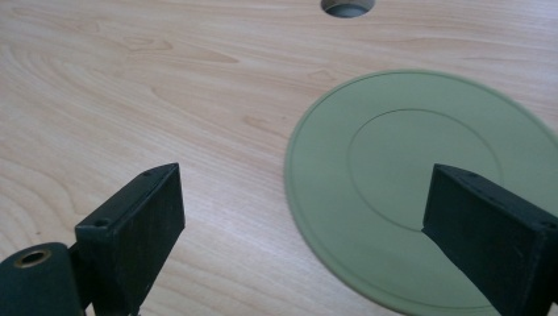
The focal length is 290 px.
Q: Quick one: depth of the surface at (305, 61), in mm?
A: 232
Q: Say the depth of the surface at (95, 228). (in mm)
A: 58
Q: Work out how far the surface at (217, 34) is from the camera's viewpoint. (in mm)
A: 265
Q: I'm trying to figure out if the surface at (303, 184) or the surface at (20, 132) is closer to the camera. Which?
A: surface at (303, 184)
